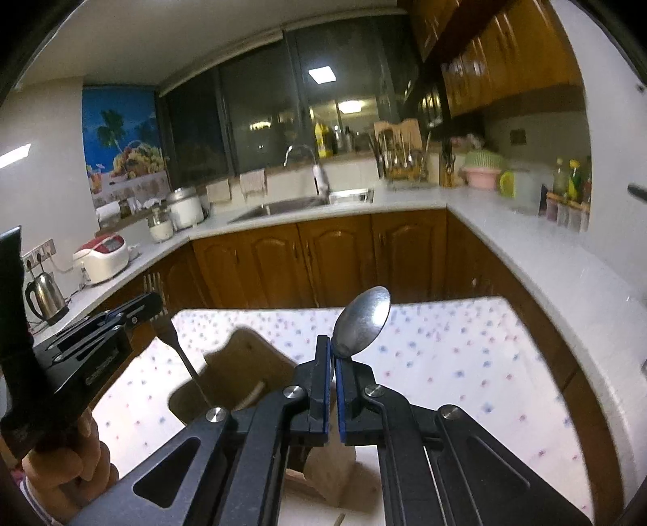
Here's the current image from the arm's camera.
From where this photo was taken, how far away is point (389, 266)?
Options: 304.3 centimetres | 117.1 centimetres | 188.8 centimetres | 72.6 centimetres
117.1 centimetres
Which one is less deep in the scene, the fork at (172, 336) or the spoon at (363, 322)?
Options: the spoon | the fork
the spoon
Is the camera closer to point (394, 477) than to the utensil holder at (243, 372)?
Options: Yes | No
Yes
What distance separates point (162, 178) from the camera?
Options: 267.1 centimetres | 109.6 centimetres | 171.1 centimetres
171.1 centimetres
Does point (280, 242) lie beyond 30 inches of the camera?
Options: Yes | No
Yes
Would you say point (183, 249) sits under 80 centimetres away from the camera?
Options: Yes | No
No
